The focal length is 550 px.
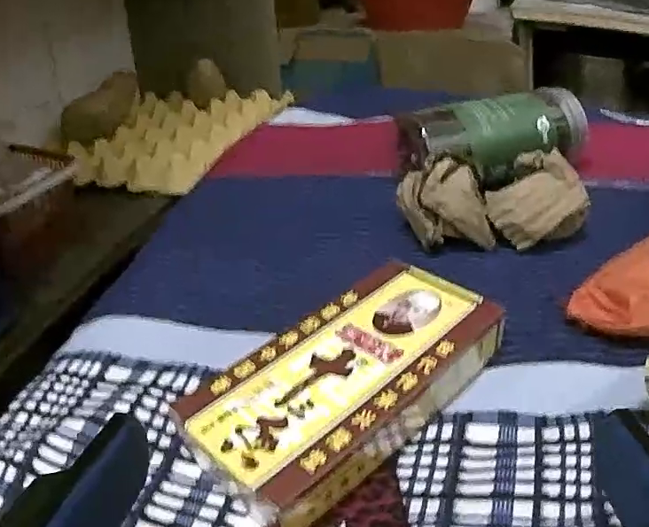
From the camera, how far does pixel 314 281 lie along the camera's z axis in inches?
10.64

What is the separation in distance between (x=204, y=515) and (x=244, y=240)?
17.7 cm

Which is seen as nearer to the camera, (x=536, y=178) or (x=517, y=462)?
(x=517, y=462)

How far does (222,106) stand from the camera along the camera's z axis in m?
0.752

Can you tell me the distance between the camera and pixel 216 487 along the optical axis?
0.175 meters

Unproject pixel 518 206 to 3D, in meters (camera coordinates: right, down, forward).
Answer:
(0.100, -0.030, 0.270)

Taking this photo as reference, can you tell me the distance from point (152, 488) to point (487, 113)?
0.275 metres

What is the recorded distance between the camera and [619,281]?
22.5 centimetres

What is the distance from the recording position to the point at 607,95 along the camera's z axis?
0.816 meters

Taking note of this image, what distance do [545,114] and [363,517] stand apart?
27.9cm

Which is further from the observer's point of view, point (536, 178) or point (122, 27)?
point (122, 27)

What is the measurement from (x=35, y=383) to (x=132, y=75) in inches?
26.47

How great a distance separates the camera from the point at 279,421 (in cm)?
17.1

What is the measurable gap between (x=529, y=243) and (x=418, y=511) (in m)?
0.164

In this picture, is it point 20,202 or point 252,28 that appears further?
point 252,28

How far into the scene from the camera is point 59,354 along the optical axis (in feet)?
0.773

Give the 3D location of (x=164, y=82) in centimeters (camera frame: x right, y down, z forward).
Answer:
(-26.6, -29.5, 84.3)

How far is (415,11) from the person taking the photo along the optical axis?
2.448 feet

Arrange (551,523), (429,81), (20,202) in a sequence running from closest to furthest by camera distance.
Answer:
(551,523)
(20,202)
(429,81)

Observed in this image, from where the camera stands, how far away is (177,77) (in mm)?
828

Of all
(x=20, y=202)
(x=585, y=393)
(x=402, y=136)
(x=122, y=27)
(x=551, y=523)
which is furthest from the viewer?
(x=122, y=27)

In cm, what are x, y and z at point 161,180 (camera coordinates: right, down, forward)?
(-18.3, -9.3, 59.2)

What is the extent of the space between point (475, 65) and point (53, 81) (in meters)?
0.588
